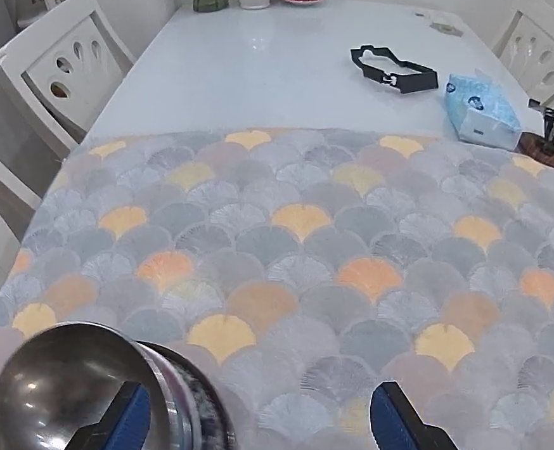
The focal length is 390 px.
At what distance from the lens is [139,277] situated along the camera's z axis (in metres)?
0.353

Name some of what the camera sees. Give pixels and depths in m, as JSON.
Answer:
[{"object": "counter", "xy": [315, 244], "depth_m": 0.374}]

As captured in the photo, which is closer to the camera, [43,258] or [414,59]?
[43,258]

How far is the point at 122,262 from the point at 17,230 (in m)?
0.314

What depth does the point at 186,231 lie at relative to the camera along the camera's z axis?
388 mm

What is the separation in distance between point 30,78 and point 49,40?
0.100 metres

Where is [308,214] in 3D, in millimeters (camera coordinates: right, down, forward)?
(32, -11, 400)

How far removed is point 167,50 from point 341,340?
693mm

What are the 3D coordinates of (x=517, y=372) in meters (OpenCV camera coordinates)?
(0.215, 0.120, 0.279)

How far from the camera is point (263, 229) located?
38.9cm

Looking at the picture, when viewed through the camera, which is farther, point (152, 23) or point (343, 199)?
point (152, 23)

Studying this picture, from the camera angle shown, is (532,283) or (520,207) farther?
(520,207)

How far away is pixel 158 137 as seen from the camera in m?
0.499

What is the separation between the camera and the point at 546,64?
66.1 centimetres

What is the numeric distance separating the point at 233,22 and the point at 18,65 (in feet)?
1.629

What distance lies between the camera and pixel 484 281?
1.123 feet

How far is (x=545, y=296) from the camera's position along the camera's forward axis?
1.076ft

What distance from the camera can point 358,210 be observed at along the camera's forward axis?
40.2 centimetres
